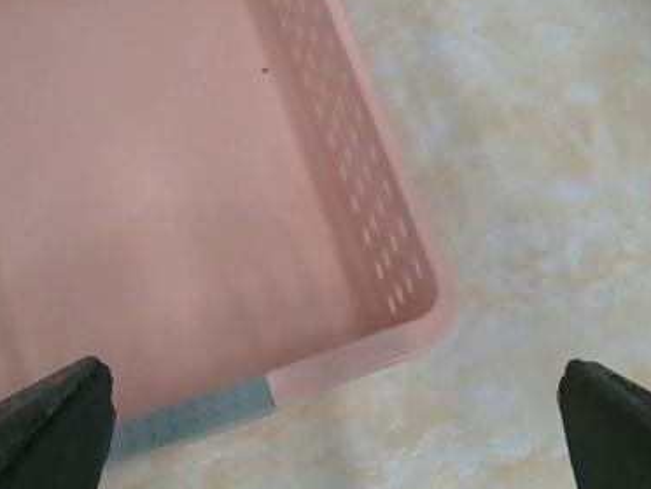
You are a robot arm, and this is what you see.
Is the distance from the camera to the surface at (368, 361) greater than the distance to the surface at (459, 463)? nope
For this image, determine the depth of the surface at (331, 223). approx. 32.7cm
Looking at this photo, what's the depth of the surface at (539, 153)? approx. 34.7cm
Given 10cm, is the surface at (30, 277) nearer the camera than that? nope
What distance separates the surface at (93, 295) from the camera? approx. 31.5cm
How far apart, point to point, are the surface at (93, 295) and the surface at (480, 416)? approx. 16.6cm
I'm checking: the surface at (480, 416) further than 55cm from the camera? nope
